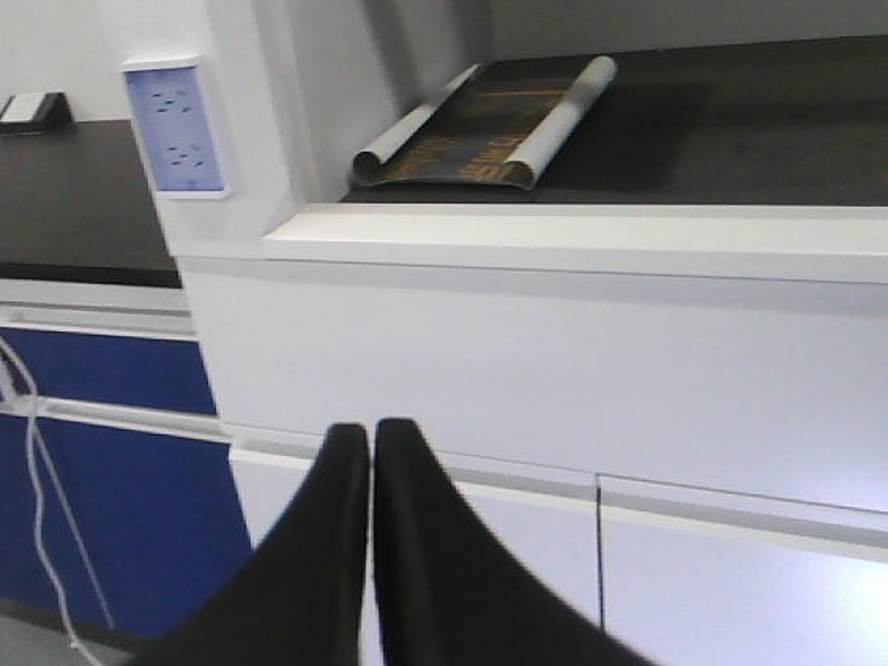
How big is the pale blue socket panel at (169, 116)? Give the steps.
Physical span ≈ 9.5 cm
Opposite edges: (158, 68), (188, 190)
Span in the image = √((188 - 158)² + (190 - 68)²) = 126 px
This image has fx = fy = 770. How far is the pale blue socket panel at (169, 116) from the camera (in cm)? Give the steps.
Distance = focal length × physical span / span in the image = 770 × 9.5 / 126 = 58.1 cm
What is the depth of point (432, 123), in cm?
84.9
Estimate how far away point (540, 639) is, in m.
0.063
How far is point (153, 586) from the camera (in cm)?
114.7
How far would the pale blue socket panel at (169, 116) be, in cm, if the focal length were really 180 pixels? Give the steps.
Distance = focal length × physical span / span in the image = 180 × 9.5 / 126 = 13.6 cm
